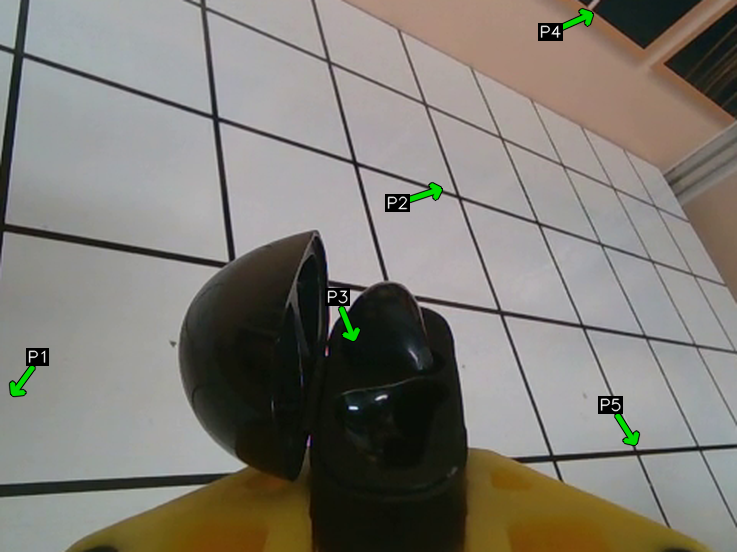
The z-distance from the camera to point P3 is 8.7 cm.
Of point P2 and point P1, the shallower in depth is point P1.
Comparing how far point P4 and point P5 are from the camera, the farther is point P4.
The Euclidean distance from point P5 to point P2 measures 23.1 cm.
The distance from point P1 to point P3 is 17.3 cm.
